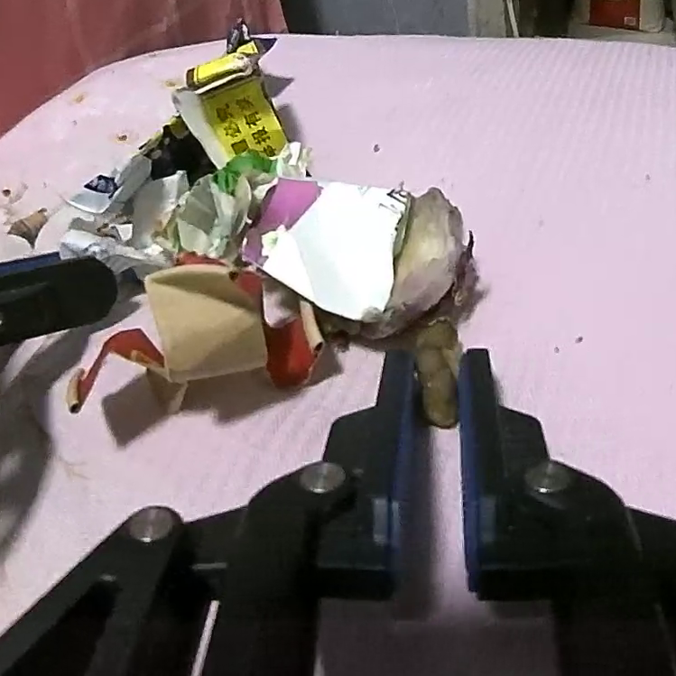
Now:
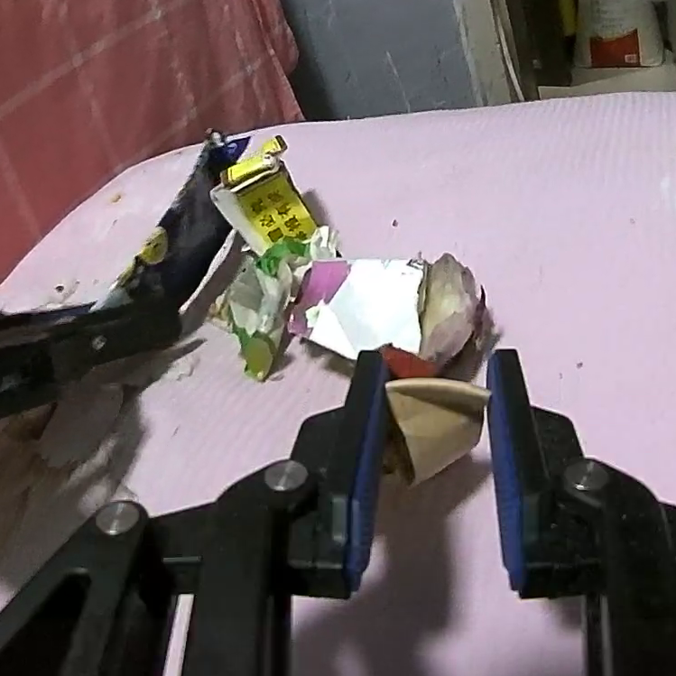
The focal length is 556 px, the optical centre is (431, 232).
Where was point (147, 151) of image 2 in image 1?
[121, 52]
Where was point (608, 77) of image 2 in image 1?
[605, 36]
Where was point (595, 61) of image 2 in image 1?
[592, 19]
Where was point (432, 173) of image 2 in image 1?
[423, 99]
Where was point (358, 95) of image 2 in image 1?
[348, 16]
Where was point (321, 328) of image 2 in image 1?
[278, 259]
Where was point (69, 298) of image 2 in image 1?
[15, 203]
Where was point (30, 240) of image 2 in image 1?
out of view
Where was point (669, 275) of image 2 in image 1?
out of view
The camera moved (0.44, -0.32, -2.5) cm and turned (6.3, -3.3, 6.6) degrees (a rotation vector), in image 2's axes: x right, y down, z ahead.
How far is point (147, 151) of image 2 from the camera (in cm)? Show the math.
Match in image 1: (121, 52)
Lens distortion: too large to triangulate
Depth by eye ≈ 45.6 cm
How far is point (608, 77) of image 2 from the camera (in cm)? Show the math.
Match in image 1: (605, 36)
Lens distortion: too large to triangulate
Depth by eye ≈ 143.6 cm
